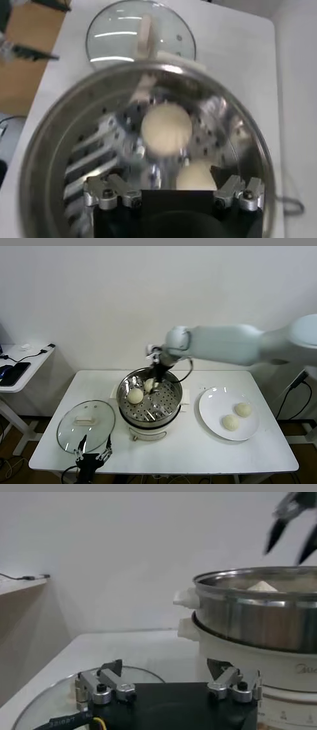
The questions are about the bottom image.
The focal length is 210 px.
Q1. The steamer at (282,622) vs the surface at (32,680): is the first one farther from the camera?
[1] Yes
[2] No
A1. 2

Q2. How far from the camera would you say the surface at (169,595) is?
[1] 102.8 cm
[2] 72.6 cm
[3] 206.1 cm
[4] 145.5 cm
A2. 2

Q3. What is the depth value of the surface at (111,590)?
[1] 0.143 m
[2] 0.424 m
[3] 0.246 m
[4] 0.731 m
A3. 4

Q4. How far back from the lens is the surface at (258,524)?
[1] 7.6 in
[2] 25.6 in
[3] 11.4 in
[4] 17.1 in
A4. 2

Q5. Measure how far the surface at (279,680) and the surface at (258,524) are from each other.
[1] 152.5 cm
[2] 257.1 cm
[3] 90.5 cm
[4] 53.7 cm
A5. 4

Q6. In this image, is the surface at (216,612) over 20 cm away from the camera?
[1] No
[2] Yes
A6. 2

